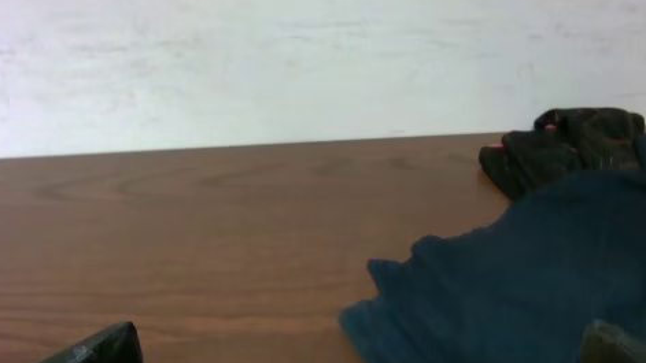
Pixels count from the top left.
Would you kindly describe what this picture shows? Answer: A dark blue cloth lies on a brown wood-grain surface, with a crumpled black fabric item with touches of red behind it and a pale wall or panel in the background.
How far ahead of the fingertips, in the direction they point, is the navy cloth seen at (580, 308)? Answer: 175 millimetres
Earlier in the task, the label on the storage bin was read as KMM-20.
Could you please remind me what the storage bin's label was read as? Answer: It was KMM-20.
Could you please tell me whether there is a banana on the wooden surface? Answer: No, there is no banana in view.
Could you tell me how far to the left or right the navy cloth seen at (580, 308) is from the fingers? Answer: right: 153 millimetres
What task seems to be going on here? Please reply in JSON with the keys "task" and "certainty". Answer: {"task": "handling fabric items on a wooden surface", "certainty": "low"}
